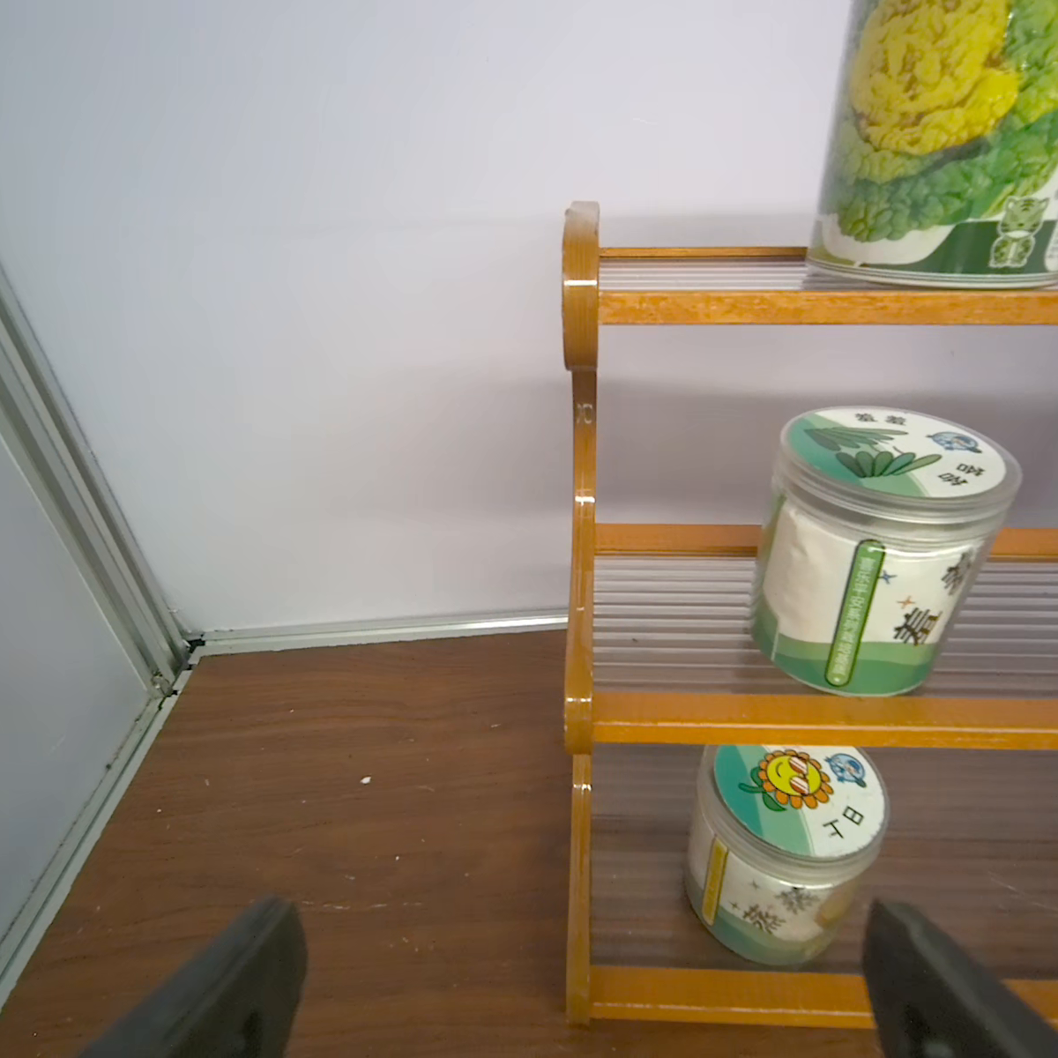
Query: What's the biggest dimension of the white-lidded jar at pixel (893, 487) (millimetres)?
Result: 110 mm.
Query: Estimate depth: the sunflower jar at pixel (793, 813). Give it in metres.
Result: Depth: 0.260 m.
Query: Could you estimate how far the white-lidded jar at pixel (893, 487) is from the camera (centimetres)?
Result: 20.3 cm or so.
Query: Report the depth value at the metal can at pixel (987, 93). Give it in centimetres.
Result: The depth is 15.7 cm.
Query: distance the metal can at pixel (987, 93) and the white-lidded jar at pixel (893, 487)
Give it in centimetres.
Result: The distance is about 10.2 cm.
